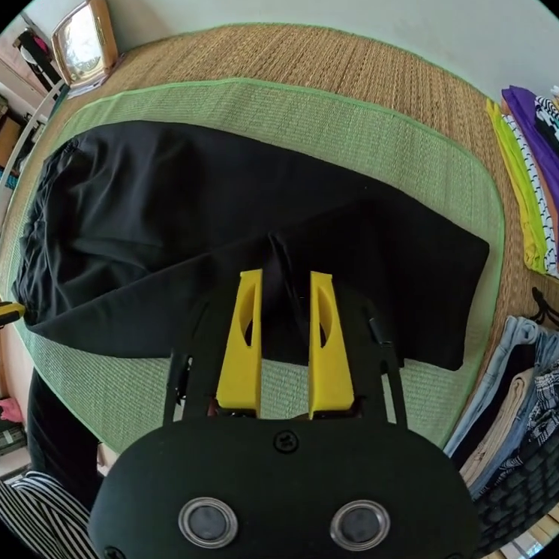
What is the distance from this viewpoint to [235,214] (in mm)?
242

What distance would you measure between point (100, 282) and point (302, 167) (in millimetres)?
313

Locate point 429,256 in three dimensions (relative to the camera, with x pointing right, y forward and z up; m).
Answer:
(0.180, 0.213, 0.027)

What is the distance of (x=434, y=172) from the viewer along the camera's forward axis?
230mm

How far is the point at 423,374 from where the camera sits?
22.2 cm

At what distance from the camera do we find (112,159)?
0.881 ft

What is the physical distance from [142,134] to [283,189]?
27.4 centimetres

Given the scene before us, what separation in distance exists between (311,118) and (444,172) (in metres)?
0.214

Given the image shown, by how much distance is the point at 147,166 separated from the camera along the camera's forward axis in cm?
24.9

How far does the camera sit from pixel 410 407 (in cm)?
21.6

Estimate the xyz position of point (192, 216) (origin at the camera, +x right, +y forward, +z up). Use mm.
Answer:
(-111, 248, 80)

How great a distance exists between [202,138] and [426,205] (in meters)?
0.327

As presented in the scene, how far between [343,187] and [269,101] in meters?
0.196

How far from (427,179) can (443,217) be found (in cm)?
6.2

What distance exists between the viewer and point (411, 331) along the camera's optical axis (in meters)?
0.210

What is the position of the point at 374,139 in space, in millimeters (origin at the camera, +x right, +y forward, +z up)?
(134, 243, 201)

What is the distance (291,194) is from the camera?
236 mm

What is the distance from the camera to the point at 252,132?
0.858 feet
